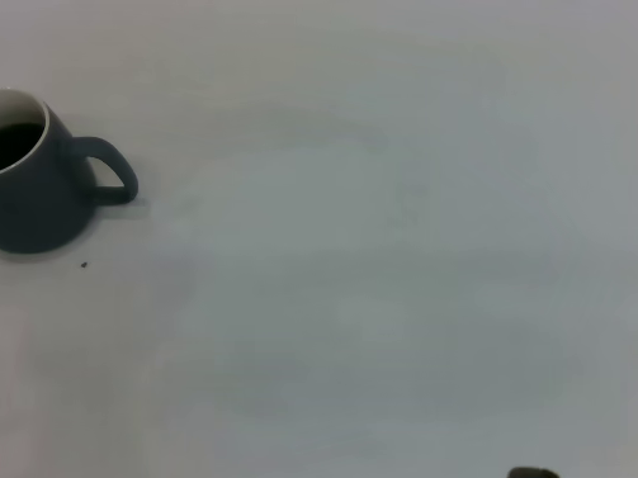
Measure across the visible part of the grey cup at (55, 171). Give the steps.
True span ≈ 10.1 cm
Opposite edges: (55, 113), (55, 249)
Span in the image = 249 - 113 = 136 px
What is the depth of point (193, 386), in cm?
51.8
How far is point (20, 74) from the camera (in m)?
0.65
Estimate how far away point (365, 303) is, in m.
0.55
